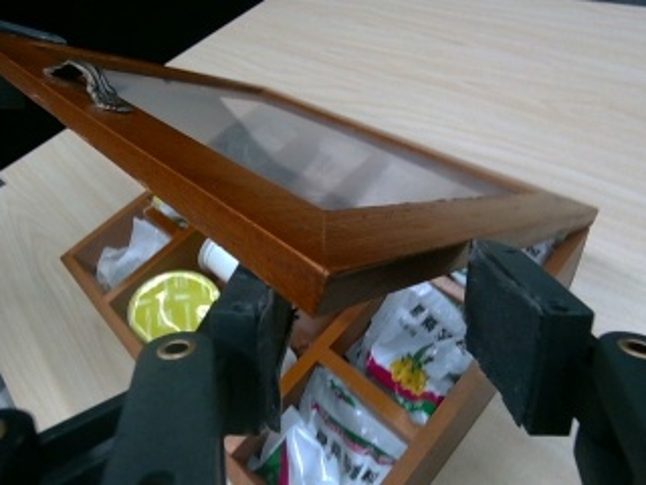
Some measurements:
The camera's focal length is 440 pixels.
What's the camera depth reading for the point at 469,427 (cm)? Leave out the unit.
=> 21.2
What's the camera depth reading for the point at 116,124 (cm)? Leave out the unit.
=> 11.7
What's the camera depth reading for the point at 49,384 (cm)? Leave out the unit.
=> 30.2
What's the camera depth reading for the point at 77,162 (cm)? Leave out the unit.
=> 47.7
